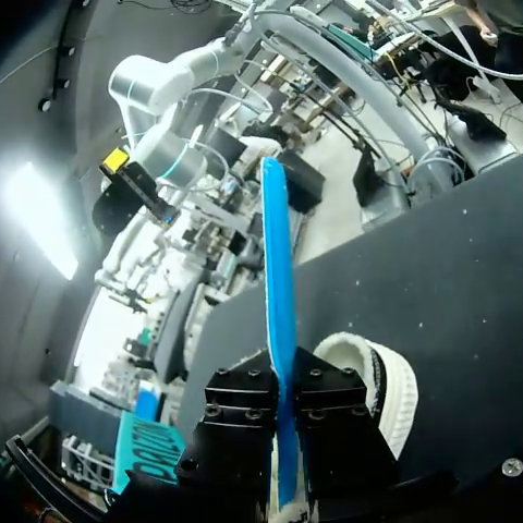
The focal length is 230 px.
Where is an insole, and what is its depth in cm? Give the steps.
Pixel: (278, 262)
Edges: (267, 332), (295, 330)
Size in pixels = sqrt((295 - 267)^2 + (332 - 330)^2) = 28 px
Physical size ≈ 1.1 cm
Depth = focal length * physical size / size in pixels = 230 * 1.1 / 28 = 9.0 cm
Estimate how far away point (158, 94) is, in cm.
32.6
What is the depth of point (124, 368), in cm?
377.7
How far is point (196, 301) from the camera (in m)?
1.209
